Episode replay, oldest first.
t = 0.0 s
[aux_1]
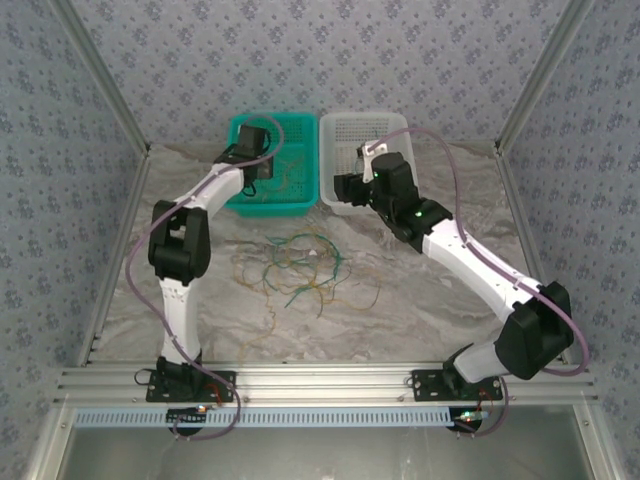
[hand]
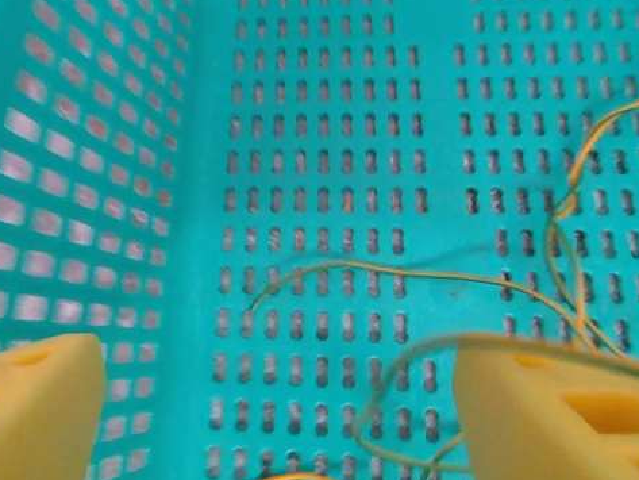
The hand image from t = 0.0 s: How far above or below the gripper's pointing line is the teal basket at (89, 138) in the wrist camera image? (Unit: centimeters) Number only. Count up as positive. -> +1.3
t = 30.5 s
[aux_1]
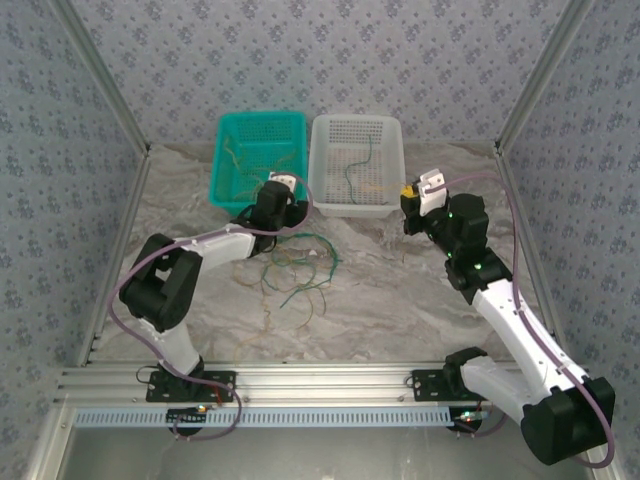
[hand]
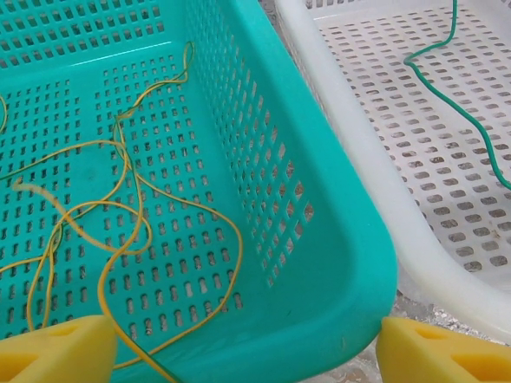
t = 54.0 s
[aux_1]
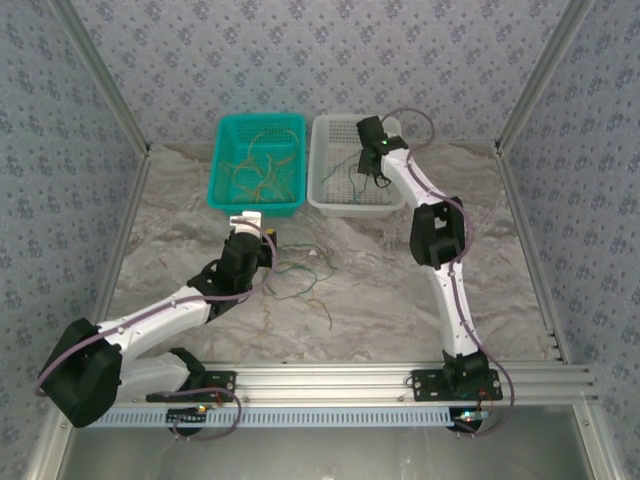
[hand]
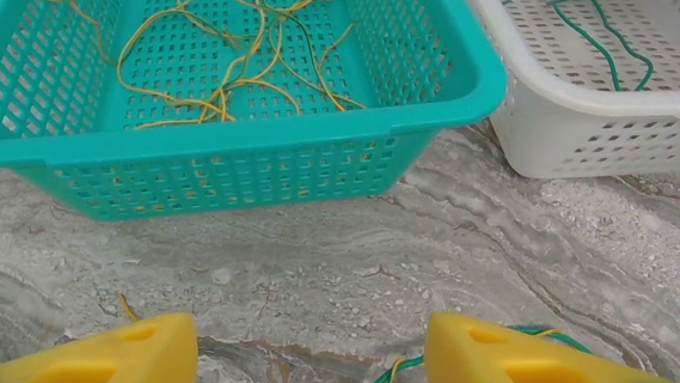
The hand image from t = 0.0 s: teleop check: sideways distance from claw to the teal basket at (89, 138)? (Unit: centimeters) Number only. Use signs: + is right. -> -5.4
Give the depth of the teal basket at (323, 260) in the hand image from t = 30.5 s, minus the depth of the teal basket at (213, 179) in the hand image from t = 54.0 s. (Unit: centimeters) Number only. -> -11.4
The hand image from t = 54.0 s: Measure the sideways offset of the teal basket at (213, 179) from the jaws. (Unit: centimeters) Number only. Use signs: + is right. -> -4.9
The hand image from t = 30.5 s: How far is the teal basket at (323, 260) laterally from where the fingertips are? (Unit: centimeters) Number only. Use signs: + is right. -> +2.8
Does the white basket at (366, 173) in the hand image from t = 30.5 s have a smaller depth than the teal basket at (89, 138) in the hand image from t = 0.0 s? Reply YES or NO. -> YES
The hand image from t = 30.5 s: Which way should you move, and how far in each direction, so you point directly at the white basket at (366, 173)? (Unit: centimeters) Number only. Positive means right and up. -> (+4.1, +3.3)
